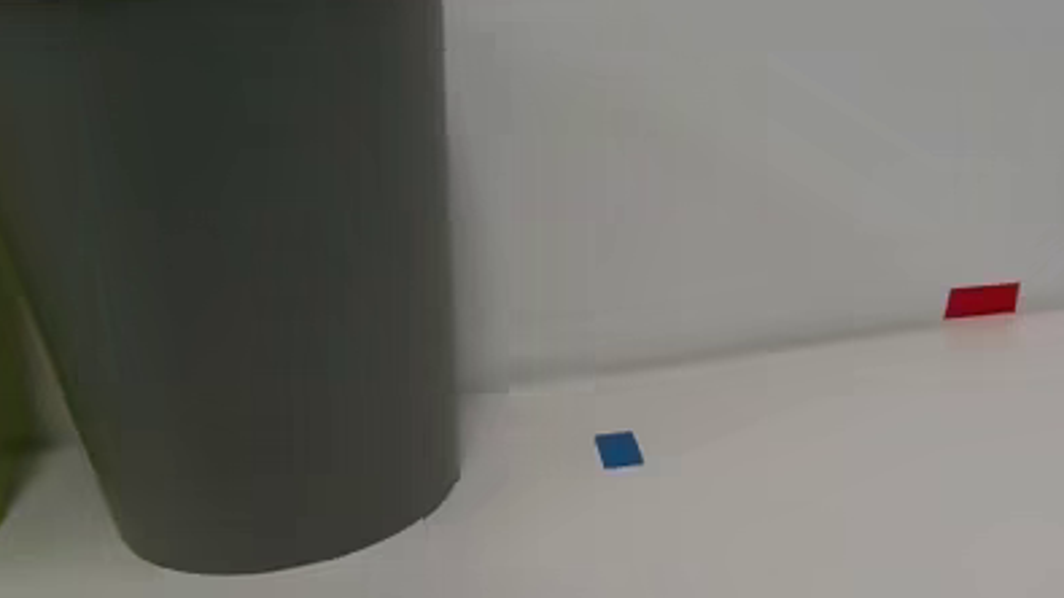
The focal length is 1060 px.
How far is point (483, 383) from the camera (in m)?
0.597
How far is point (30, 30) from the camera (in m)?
0.328
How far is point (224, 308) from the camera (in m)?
0.377
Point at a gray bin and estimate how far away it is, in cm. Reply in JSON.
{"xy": [235, 249], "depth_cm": 36.8}
